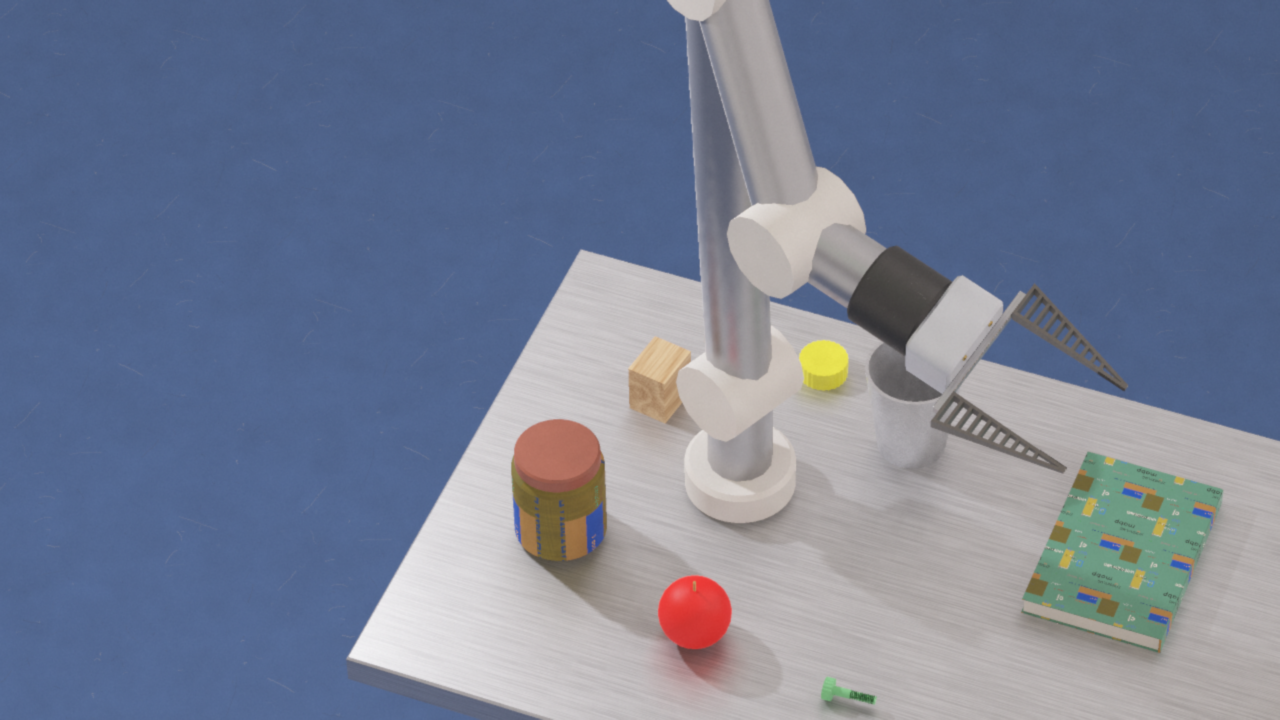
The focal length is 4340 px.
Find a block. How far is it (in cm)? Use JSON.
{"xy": [657, 379], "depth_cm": 377.5}
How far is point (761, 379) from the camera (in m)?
3.631
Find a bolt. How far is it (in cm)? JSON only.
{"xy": [844, 692], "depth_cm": 358.3}
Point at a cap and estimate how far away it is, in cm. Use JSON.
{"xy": [824, 365], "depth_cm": 382.7}
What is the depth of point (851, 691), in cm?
358.3
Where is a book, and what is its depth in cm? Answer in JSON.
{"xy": [1122, 551], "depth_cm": 367.5}
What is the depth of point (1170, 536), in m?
3.685
